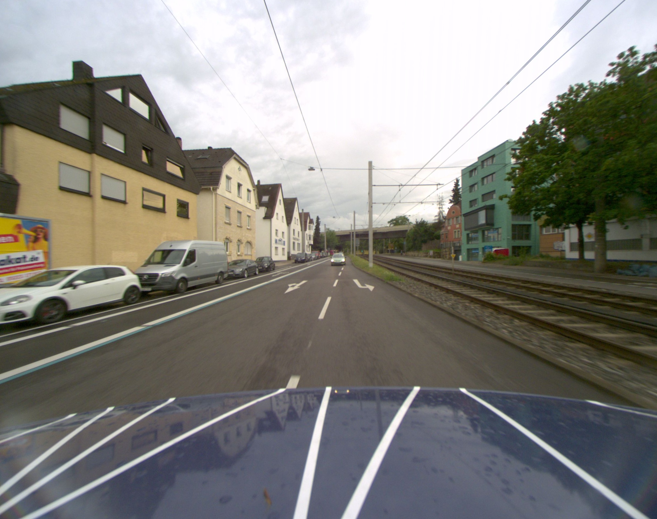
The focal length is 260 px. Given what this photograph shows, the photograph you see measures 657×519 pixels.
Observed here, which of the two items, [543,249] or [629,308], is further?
[543,249]

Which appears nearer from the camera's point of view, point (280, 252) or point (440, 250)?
point (280, 252)

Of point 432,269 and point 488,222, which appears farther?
point 488,222

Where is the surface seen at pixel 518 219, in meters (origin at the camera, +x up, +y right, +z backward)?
(5.98, 28.73, -39.26)

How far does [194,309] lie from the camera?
28.3 feet

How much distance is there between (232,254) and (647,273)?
3218 cm

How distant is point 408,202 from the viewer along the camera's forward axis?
73.6 ft

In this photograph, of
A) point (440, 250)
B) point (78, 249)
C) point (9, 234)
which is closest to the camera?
point (9, 234)

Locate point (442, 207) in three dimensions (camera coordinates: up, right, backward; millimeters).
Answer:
(14744, 32573, -73866)

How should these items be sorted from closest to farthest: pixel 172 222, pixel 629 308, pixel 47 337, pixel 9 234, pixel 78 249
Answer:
1. pixel 47 337
2. pixel 629 308
3. pixel 9 234
4. pixel 78 249
5. pixel 172 222

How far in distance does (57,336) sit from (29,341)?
0.44m

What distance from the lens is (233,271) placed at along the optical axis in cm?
1864

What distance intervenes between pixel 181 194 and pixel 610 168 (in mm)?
29420

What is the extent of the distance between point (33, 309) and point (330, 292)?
340 inches

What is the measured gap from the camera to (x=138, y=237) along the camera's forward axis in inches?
633

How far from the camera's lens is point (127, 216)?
15264 millimetres

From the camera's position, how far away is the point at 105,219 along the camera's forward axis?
13906 mm

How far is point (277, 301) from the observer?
9.43m

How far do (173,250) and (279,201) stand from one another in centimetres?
3447

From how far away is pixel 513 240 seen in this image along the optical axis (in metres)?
39.1

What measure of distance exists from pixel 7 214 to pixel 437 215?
7874 centimetres

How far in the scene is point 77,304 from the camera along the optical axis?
7520 mm

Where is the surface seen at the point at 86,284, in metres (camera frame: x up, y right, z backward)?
(-0.73, -7.22, -7.82)
